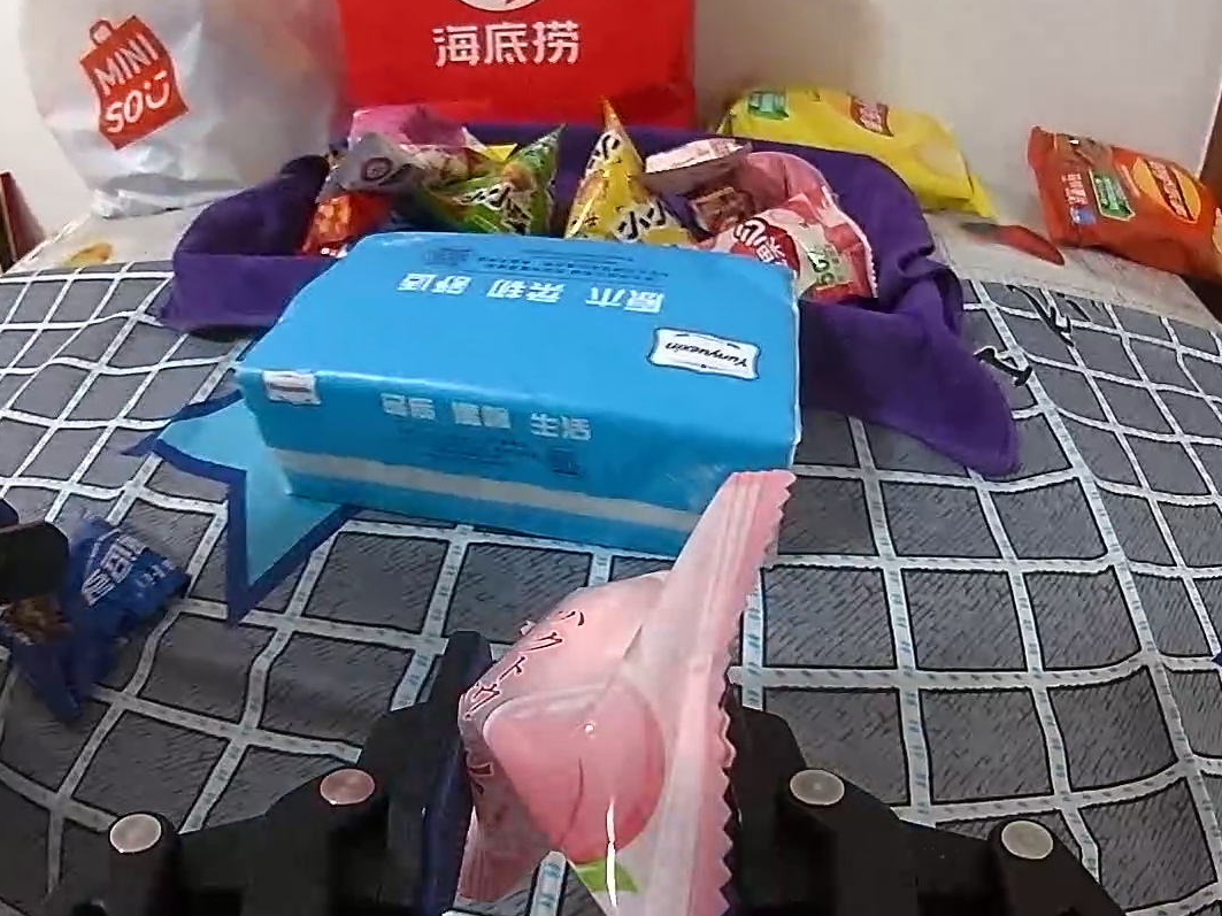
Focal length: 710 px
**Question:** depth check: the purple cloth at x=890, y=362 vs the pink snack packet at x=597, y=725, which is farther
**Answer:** purple cloth

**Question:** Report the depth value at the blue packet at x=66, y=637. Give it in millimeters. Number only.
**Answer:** 162

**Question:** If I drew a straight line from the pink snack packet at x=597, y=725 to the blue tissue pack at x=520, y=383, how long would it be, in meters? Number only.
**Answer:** 0.101

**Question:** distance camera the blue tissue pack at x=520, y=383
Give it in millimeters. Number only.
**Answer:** 171

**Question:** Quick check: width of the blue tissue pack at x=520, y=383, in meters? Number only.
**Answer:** 0.090

